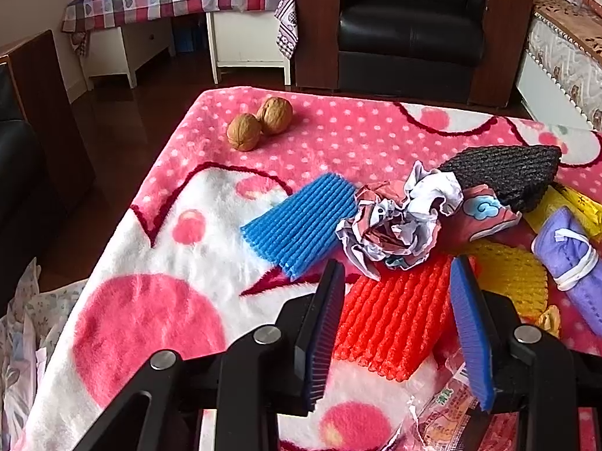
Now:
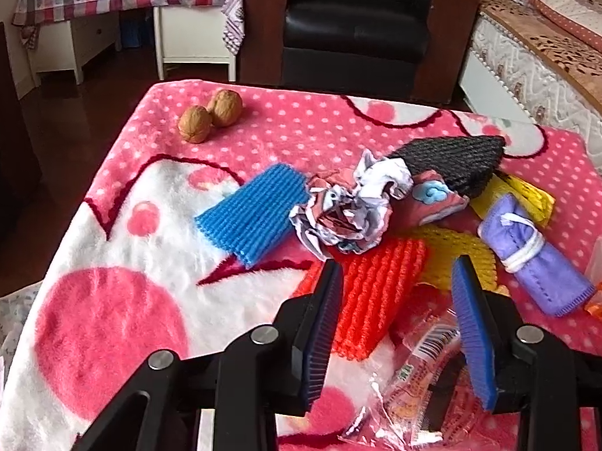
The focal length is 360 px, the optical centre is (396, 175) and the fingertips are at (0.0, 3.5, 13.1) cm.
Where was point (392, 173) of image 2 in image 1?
[442, 188]
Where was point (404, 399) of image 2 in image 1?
[441, 423]
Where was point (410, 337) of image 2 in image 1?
[453, 360]
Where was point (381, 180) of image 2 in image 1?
[430, 195]
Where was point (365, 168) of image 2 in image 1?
[416, 181]
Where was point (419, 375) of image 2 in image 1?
[458, 399]
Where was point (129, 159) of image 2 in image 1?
[176, 167]
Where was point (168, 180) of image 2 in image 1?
[215, 189]
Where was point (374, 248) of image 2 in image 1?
[422, 264]
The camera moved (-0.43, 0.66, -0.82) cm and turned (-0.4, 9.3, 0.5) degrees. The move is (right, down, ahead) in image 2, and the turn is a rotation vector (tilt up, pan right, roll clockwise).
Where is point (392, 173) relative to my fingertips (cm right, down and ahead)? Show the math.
Same point in image 1: (442, 188)
Lens distortion: small
With the camera's turn undone = (442, 188) rotated by (0.4, -9.3, -0.5) degrees = (383, 185)
Shift in y = 185 - 173 = 12 px
Pixels from centre = 185 - 175 = 10 px
Depth = (focal length × move down - pixels from centre × move ahead) / shift = (360 × 0.66 - 10 × (-0.82)) / 12 = (237.6 - (-8.2)) / 12 = 245.8 / 12 = 20.5 cm
Right of the camera = (x - centre x) × depth / focal length = (392 - 396) × 20.5 / 360 = -0.2 cm
Down from the camera = (y - centre y) × depth / focal length = (173 - 175) × 20.5 / 360 = -0.1 cm
Offset = (right, down, depth) - fingertips = (-0.2, -0.1, 20.5) - (0.0, 3.5, 13.1) = (-0.2, -3.6, 7.4) cm
Between the fingers? no
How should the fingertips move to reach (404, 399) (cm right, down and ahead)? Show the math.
Same point in image 1: (441, 423)
Lens distortion: too large to triangulate
Estimated depth ≈ 14.3 cm
Right of the camera ≈ 0.4 cm
Down from the camera ≈ 10.4 cm
Offset = (right, down, depth) - fingertips = (0.4, 10.4, 14.3) - (0.0, 3.5, 13.1) = (0.4, 6.9, 1.2) cm
Between the fingers? no
